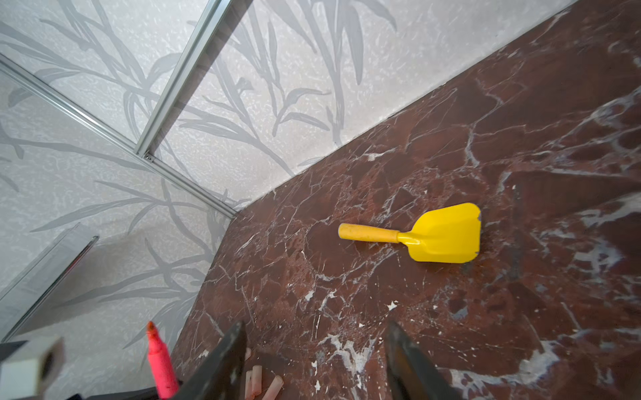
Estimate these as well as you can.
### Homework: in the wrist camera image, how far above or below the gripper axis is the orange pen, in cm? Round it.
12 cm down.

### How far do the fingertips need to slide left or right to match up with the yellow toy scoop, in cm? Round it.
16 cm right.

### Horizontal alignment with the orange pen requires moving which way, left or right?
Left.

